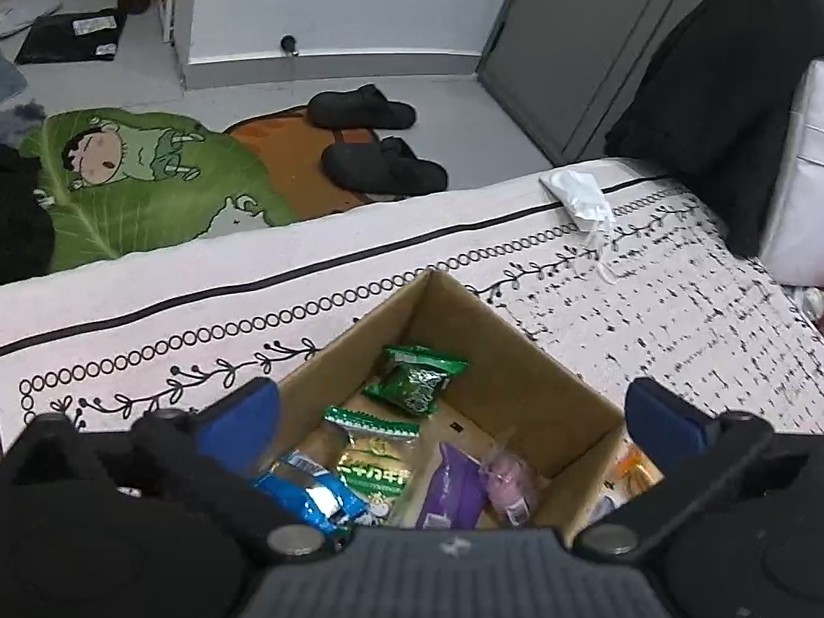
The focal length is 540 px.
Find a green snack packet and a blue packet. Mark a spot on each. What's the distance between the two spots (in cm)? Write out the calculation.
Green snack packet: pixel (417, 374), depth ≈ 32.7 cm
Blue packet: pixel (305, 488), depth ≈ 25.7 cm
Gap across the image ≈ 7.4 cm
Depth gap = 32.7 - 25.7 = 7.0 cm
Straight-line distance = √(gap across the image² + depth gap²) = √(7.4² + 7.0²) = 10.2 cm
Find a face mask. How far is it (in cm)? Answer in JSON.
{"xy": [570, 185], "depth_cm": 54.2}
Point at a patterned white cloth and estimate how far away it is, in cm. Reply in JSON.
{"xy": [105, 341], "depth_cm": 31.1}
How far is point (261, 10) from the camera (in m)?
1.169
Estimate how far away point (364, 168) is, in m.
1.130
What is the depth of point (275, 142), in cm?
116.8
